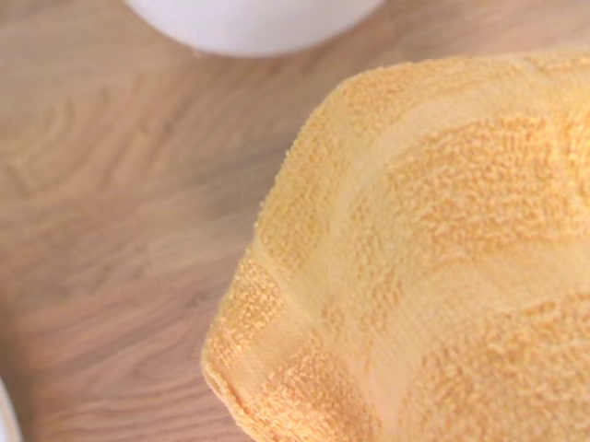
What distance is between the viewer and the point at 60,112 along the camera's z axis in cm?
28.0

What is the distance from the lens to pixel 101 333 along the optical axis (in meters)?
0.268

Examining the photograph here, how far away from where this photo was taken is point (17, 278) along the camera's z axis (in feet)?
0.899

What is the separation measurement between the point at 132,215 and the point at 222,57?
9.0cm

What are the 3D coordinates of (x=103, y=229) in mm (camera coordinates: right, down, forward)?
(-98, 3, 273)

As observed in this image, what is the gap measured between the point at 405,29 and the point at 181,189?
0.132m

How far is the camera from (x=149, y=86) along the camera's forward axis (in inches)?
10.92

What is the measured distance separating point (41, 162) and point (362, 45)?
16.9 cm

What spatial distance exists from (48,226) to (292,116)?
132 millimetres

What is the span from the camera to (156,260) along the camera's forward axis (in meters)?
0.269

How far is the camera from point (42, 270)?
27.3 centimetres

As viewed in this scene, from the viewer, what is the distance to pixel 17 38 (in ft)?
0.926

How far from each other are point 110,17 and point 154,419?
198 millimetres

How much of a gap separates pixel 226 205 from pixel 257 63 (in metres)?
0.072

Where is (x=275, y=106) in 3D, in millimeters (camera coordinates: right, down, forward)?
(-13, -57, 269)

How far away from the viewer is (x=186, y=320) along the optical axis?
26.6 cm

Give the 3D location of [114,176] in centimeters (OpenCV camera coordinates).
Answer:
(-9.3, -2.4, 27.4)

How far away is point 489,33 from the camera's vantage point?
0.262 m
